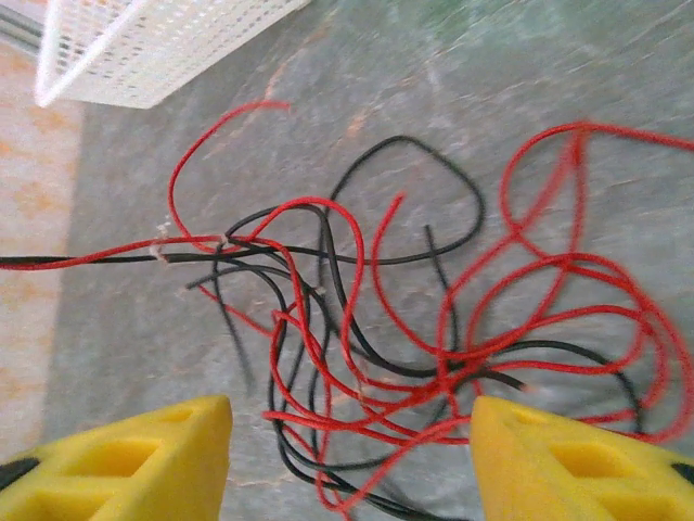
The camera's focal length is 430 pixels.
How far is point (170,38) to point (261,59)? Give it in inches. Tell me briefly.
Somewhere around 3.0 inches.
Work out how far point (362,355) is from point (380,156). Give it in inches. Answer in a sentence.
I'd say 4.9 inches.
What is the depth value of point (362,355)? Give it in inches. Tell me briefly.
10.0 inches.
